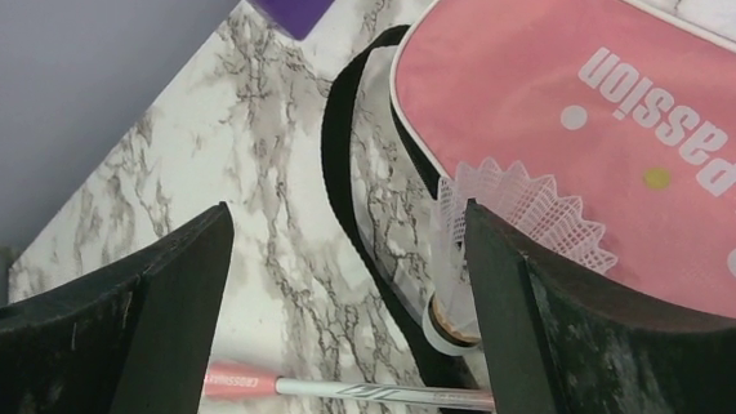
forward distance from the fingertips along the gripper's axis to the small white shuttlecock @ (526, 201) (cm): 2.1
